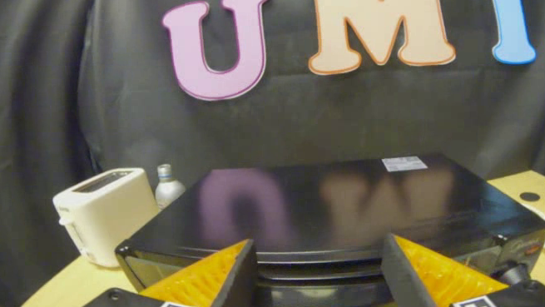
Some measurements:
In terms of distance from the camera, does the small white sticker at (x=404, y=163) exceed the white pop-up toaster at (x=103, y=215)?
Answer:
nope
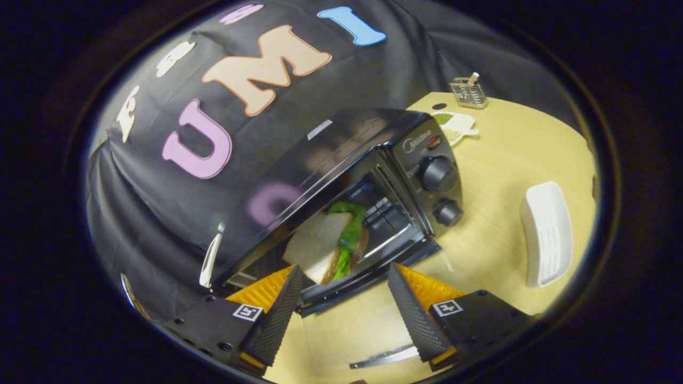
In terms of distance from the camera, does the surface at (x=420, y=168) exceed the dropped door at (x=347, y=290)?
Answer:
nope
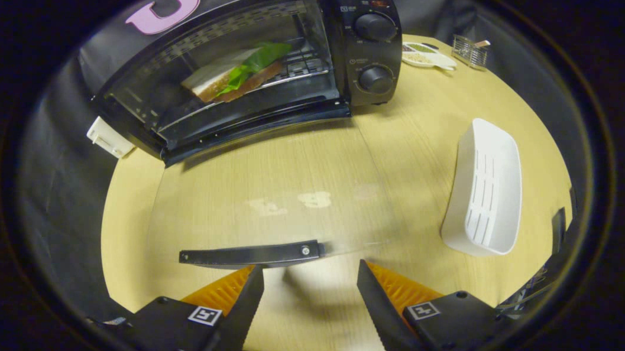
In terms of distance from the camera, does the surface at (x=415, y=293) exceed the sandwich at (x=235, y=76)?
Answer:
nope
